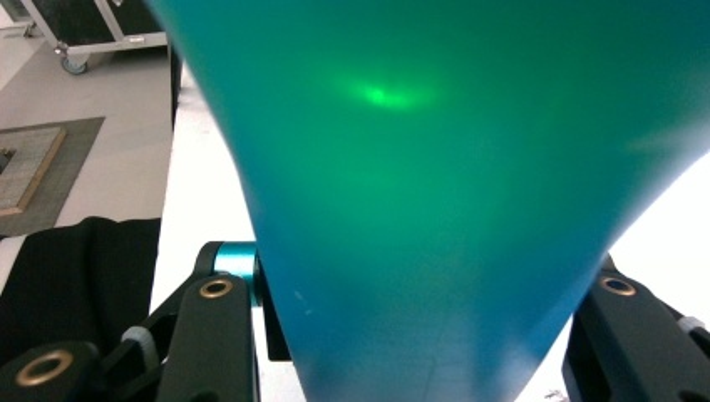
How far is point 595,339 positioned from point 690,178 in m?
0.226

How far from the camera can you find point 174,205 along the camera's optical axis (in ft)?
0.713

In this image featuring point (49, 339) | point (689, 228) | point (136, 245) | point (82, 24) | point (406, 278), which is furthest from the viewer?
point (82, 24)

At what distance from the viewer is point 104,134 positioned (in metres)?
1.313

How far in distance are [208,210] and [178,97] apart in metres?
0.137

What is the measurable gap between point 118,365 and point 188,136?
227 mm

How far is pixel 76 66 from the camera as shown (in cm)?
157.8

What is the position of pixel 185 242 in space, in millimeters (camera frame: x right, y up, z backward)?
(-93, -23, -199)

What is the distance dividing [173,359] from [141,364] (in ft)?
0.066

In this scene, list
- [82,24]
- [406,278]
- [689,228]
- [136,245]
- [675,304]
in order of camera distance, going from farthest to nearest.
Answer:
[82,24] → [136,245] → [689,228] → [675,304] → [406,278]

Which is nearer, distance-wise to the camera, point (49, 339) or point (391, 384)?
point (391, 384)

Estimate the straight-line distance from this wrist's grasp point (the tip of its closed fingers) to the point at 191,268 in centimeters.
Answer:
12.2

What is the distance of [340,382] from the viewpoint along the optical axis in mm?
76

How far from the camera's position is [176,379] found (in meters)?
0.052

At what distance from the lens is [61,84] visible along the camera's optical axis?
1568 millimetres

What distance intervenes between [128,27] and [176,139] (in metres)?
1.682

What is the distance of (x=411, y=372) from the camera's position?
0.225 ft

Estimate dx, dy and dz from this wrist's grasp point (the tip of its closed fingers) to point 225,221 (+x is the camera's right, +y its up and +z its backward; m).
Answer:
(-0.083, -0.006, -0.095)

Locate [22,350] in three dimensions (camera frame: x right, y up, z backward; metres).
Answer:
(-0.191, -0.087, -0.208)

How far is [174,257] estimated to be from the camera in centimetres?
19.2

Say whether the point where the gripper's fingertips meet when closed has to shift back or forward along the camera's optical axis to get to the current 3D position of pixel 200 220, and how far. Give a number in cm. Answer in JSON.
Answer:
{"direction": "forward", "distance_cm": 9.6}

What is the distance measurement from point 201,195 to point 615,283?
209 millimetres

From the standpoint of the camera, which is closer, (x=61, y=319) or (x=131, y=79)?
(x=61, y=319)

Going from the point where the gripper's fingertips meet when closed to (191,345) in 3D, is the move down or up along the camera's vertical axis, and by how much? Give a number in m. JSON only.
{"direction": "down", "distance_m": 0.017}

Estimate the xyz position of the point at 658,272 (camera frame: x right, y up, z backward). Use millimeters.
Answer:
(149, -35, -177)

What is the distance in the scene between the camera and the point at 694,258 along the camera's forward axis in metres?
0.181

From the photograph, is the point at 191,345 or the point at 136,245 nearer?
the point at 191,345
